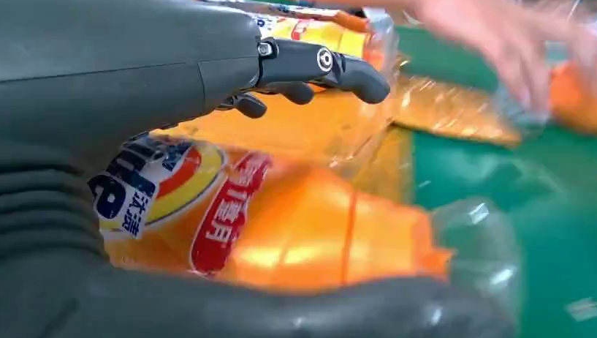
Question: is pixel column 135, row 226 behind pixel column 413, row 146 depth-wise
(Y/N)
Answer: N.

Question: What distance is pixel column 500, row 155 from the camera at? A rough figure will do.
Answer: About 0.29 metres.

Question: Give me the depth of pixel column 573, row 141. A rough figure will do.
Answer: About 0.31 metres.

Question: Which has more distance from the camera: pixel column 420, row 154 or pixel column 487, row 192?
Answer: Pixel column 420, row 154.

